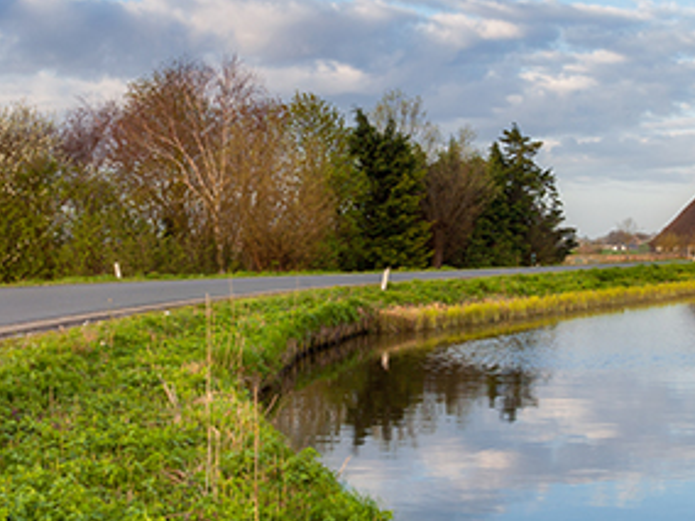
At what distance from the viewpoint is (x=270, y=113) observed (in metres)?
48.4

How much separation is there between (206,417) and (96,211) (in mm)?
30595

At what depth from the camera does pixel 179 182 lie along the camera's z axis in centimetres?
4579

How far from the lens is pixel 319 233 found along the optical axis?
151 ft

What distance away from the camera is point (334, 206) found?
157ft

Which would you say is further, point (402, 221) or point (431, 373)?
point (402, 221)

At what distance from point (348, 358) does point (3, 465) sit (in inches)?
532

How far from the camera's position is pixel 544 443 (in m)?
13.4

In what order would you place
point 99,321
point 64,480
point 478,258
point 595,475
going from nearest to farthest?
point 64,480 < point 595,475 < point 99,321 < point 478,258

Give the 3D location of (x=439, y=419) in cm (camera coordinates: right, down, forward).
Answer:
(109, 186, 1531)

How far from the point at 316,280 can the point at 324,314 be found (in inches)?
455

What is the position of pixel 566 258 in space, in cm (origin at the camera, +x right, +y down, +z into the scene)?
(1122, -14, 6640)

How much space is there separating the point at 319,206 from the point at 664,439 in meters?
32.7

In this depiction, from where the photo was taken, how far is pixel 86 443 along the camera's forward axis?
31.7ft

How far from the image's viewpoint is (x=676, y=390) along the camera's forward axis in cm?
1735

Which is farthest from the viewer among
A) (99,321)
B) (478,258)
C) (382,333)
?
(478,258)

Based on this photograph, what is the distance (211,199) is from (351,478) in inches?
1313

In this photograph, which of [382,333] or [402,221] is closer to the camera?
[382,333]

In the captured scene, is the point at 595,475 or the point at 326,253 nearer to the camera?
the point at 595,475

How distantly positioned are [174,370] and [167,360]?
1.14m

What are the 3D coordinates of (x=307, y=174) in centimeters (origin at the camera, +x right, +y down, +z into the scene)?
(-113, -294, 4653)

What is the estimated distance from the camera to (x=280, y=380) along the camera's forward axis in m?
18.5

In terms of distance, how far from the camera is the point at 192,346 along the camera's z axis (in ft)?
55.2
